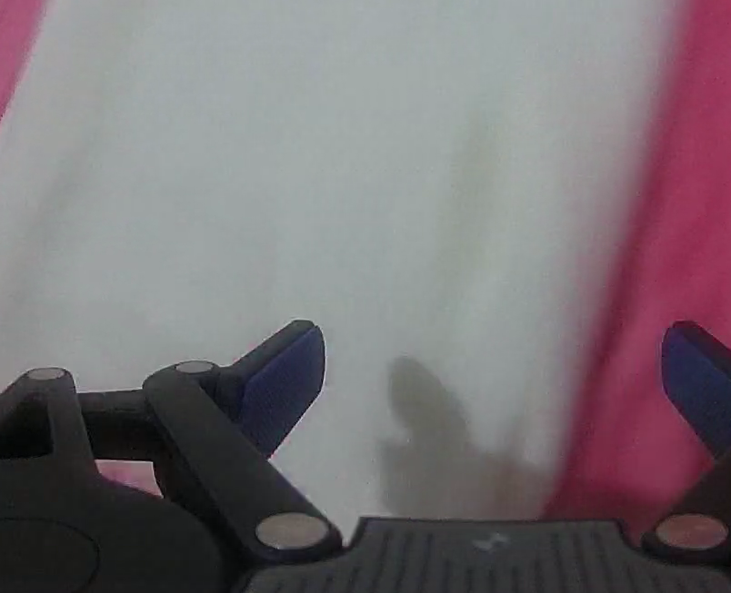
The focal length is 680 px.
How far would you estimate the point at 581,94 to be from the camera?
179 mm

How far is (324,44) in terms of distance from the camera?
0.24m

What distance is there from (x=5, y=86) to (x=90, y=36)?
4.57 inches

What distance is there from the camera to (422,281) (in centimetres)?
19.9

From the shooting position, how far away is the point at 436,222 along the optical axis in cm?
19.9

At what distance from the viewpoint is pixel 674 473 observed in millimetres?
150

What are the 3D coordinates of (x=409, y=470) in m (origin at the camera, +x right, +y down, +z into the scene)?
(0.011, 0.051, 0.192)

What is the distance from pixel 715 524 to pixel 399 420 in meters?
0.14

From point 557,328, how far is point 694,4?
0.10m

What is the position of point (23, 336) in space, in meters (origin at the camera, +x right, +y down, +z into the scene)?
(-0.181, 0.026, 0.325)

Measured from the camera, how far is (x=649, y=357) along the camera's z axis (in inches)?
6.23

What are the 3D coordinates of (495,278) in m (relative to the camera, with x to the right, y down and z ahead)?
(0.036, -0.005, 0.186)

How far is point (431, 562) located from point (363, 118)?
0.596 ft

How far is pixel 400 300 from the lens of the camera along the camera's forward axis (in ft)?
0.66

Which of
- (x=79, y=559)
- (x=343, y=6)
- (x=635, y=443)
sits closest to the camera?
(x=79, y=559)

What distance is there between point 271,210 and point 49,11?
0.28m

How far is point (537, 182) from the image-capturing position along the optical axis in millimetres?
183

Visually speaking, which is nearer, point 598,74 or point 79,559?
point 79,559

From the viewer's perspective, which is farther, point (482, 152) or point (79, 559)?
point (482, 152)

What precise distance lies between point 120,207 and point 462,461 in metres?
0.19

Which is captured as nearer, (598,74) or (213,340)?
(598,74)

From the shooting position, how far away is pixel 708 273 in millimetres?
152

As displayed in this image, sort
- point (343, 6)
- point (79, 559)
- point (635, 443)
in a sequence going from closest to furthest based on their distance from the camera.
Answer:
point (79, 559) < point (635, 443) < point (343, 6)
